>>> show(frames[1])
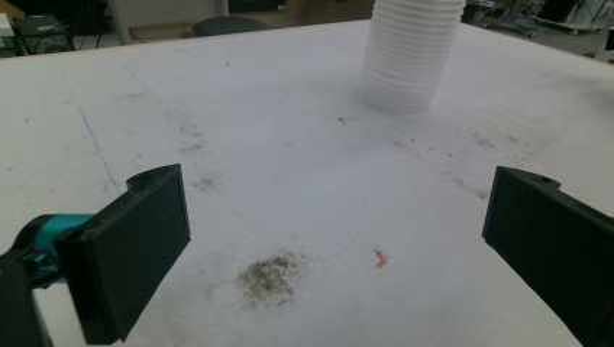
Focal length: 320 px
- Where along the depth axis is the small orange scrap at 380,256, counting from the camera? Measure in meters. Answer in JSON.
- {"estimate_m": 0.156}
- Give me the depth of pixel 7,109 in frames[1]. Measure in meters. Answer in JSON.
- {"estimate_m": 0.231}
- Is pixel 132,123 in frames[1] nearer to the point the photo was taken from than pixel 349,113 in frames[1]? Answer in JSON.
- {"estimate": true}
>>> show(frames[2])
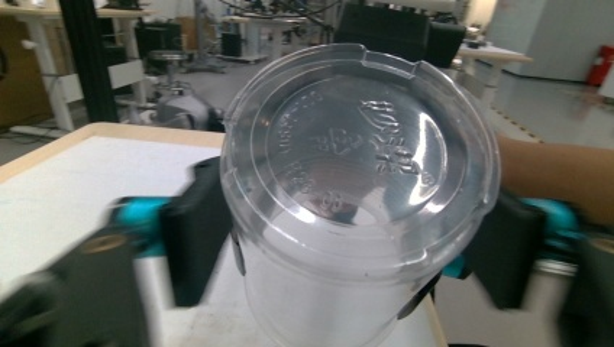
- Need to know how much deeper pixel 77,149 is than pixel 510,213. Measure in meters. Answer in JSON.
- {"estimate_m": 0.414}
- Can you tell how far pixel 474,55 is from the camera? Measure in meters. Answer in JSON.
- {"estimate_m": 2.347}
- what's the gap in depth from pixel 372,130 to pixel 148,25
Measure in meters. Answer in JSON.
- {"estimate_m": 3.141}
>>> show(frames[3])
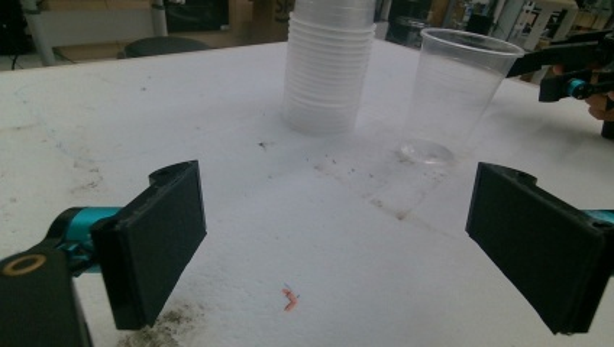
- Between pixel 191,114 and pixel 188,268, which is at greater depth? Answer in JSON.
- {"estimate": "pixel 191,114"}
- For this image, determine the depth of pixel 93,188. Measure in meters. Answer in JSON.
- {"estimate_m": 0.186}
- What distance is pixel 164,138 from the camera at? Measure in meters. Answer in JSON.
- {"estimate_m": 0.243}
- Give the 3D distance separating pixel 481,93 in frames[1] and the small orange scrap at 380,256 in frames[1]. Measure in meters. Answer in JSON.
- {"estimate_m": 0.276}
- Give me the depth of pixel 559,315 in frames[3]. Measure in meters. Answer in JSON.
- {"estimate_m": 0.067}
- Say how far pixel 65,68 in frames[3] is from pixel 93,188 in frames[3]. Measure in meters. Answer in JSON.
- {"estimate_m": 0.227}
